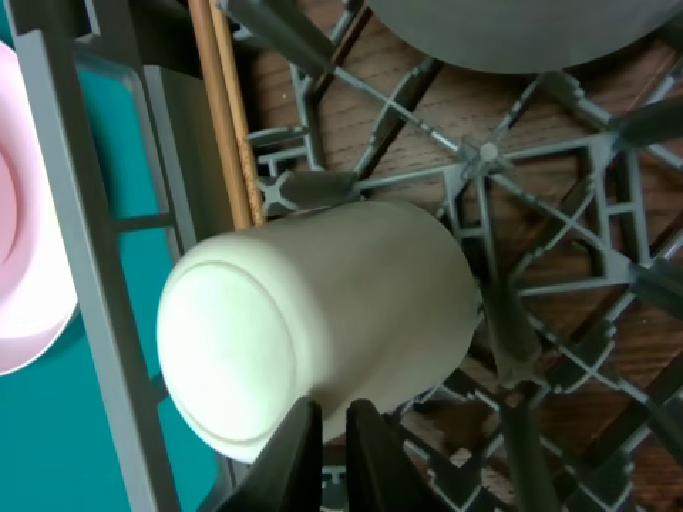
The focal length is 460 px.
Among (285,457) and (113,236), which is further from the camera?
(113,236)

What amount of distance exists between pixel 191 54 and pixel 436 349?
15.4cm

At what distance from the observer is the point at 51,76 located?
0.12 meters

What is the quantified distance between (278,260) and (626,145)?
13.0cm

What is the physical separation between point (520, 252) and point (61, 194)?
0.16 metres

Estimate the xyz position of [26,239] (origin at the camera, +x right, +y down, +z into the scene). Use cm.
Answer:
(-17.2, -0.9, 24.7)

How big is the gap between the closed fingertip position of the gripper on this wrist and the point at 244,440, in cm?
2.4

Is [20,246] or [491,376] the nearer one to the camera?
[491,376]

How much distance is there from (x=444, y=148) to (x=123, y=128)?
15.8 centimetres

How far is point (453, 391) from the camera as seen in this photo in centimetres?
17.3

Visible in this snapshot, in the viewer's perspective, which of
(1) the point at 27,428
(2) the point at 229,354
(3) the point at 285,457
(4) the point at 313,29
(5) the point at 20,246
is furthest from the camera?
(1) the point at 27,428

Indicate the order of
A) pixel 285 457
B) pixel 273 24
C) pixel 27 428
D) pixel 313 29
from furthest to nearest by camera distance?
pixel 27 428, pixel 313 29, pixel 273 24, pixel 285 457

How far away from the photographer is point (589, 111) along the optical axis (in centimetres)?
16.4

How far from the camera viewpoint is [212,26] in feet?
0.60

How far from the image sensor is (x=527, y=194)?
168 millimetres

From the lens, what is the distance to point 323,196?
139mm

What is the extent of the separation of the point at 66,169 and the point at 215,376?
0.07 m

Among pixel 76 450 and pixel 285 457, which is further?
pixel 76 450

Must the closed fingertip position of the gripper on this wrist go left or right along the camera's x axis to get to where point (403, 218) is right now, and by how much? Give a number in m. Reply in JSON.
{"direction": "right", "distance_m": 0.023}

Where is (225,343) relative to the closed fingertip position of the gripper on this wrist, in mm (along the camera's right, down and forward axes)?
(-25, -14, 11)

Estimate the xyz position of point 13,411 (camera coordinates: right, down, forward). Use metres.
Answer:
(-0.199, 0.095, 0.274)

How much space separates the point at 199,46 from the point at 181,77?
23mm

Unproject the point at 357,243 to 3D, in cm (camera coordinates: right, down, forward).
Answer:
(0.4, -0.3, 12.6)

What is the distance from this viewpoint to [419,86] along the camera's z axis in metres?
0.18

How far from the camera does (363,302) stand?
115 mm

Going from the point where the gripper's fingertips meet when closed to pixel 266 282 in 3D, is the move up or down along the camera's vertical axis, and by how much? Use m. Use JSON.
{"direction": "up", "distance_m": 0.029}

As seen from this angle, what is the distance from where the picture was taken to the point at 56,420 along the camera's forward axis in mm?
266
